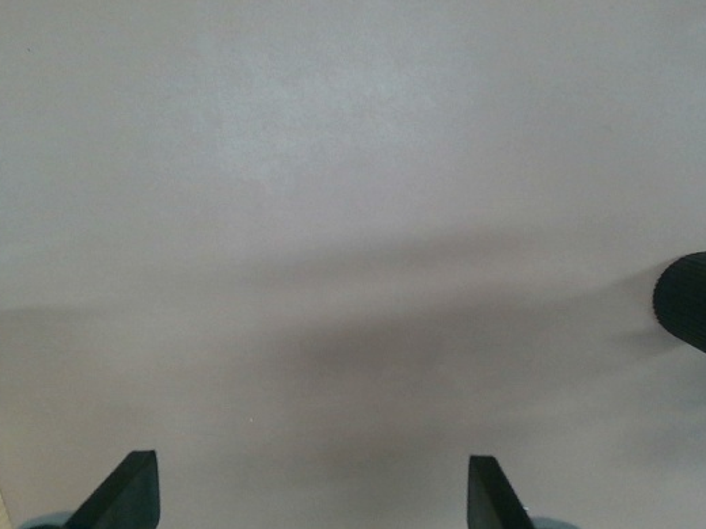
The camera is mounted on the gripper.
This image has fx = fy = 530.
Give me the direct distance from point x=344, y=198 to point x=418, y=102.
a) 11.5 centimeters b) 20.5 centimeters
a
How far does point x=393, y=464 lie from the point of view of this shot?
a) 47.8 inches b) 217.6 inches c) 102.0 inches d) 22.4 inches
d
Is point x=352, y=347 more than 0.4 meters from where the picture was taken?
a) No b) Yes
b
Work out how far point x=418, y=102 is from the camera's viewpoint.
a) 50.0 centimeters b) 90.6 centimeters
a
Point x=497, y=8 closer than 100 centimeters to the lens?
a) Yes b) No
a
